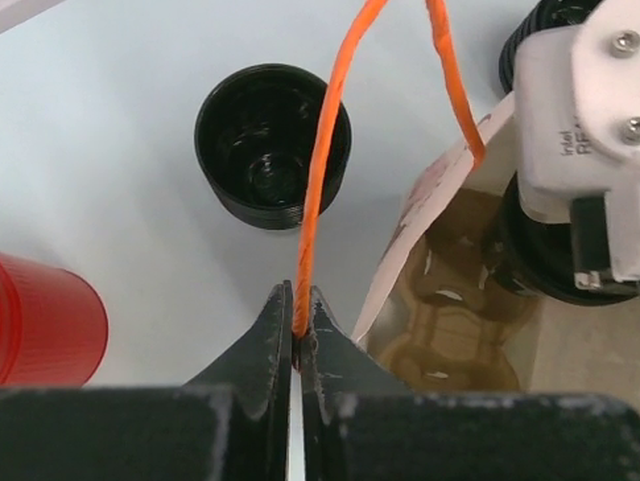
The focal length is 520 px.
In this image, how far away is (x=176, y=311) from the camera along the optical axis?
0.408 meters

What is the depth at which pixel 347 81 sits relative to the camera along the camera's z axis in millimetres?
449

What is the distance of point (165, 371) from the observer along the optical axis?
0.399 meters

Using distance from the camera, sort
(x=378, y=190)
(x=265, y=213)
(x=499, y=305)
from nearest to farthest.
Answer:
(x=265, y=213) → (x=499, y=305) → (x=378, y=190)

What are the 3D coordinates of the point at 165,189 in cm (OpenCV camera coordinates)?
(-12.9, -4.2, 42.5)

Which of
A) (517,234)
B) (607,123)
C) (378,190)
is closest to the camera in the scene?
(607,123)

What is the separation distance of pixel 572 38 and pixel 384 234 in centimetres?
31.1

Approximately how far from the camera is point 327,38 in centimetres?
45.6

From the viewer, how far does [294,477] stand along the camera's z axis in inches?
3.32

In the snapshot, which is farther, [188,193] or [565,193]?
[188,193]

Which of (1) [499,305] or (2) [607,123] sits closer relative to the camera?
(2) [607,123]

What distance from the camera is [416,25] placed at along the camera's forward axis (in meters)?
0.461

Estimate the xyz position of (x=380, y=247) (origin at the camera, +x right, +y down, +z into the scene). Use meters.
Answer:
(0.049, 0.006, 0.423)

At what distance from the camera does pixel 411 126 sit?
17.46 inches

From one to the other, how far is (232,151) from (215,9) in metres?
0.180

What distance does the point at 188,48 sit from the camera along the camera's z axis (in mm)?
449

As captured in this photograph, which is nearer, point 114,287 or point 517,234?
point 517,234

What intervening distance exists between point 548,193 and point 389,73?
364 mm

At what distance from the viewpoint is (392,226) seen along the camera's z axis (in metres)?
0.427

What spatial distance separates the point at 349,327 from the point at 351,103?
0.622 ft

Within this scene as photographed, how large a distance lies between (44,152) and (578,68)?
430 mm

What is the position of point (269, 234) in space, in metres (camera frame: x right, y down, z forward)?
(-0.041, -0.005, 0.422)

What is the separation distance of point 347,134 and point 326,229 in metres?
0.141
